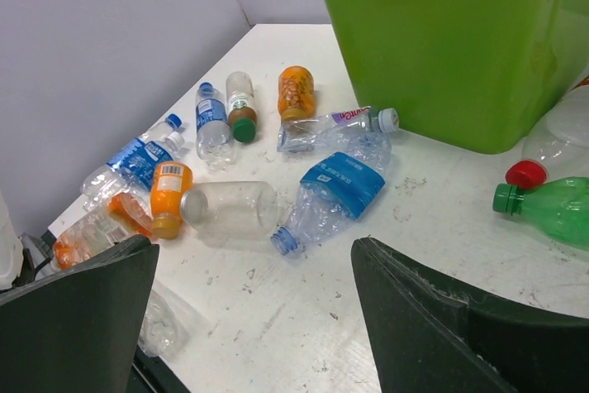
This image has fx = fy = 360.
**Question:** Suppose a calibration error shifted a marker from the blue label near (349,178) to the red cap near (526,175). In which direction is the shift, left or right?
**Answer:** right

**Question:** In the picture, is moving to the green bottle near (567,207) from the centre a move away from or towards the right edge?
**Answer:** towards

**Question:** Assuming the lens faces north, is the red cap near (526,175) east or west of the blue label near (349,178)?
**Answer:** east

